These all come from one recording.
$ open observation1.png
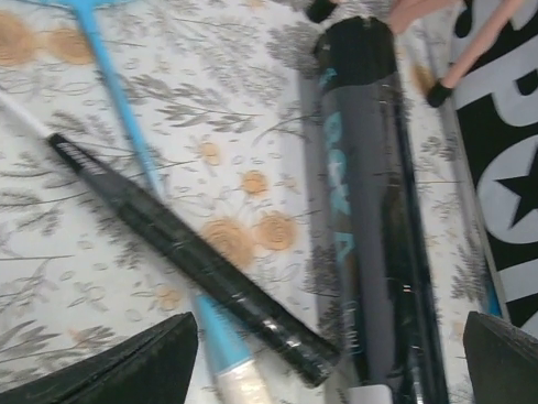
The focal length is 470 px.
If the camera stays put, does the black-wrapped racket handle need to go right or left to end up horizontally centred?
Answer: Right.
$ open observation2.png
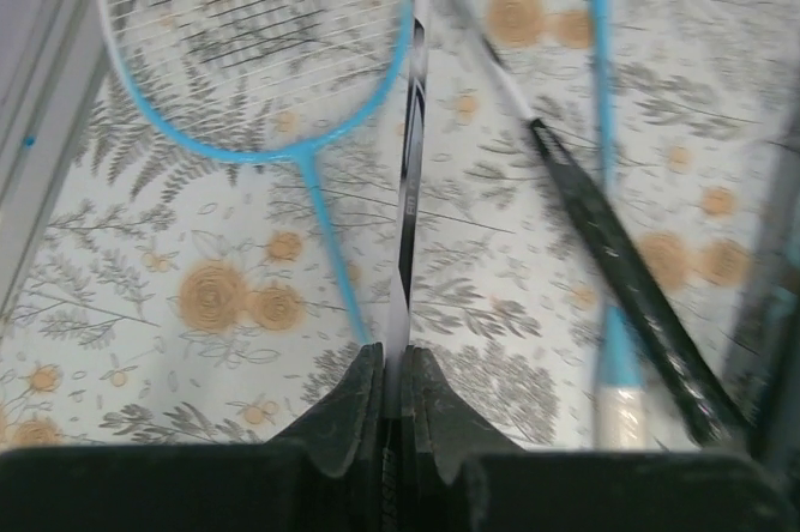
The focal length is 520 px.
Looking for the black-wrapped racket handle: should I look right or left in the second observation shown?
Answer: Right.
